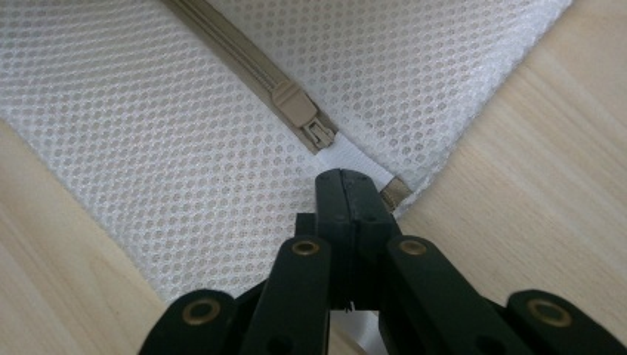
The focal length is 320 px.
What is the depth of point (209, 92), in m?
0.122
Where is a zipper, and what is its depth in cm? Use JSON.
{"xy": [284, 96], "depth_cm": 11.9}
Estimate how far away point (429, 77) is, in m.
0.117
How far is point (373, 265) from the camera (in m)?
0.071
